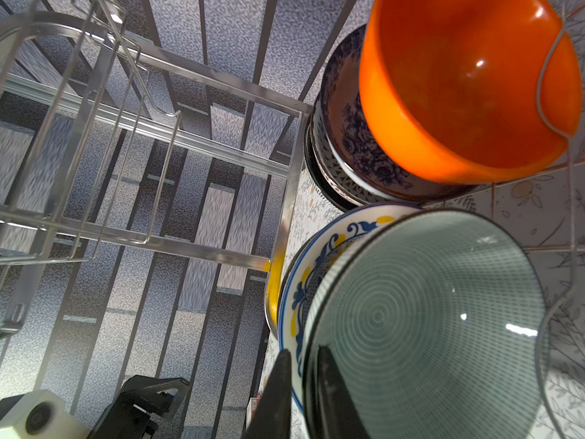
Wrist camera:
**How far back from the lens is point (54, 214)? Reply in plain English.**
Somewhere near 19.2 cm.

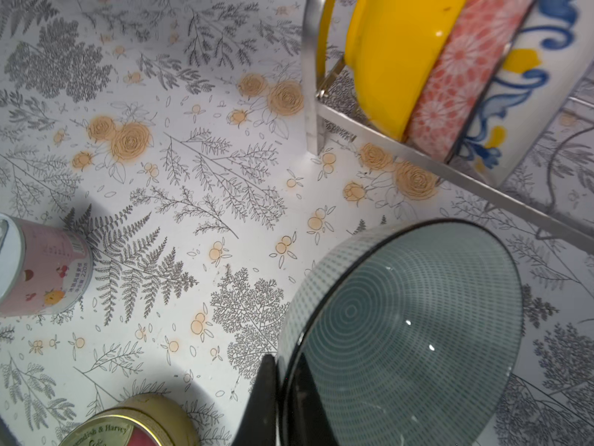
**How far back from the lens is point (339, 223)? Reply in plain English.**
Somewhere near 22.5 cm.

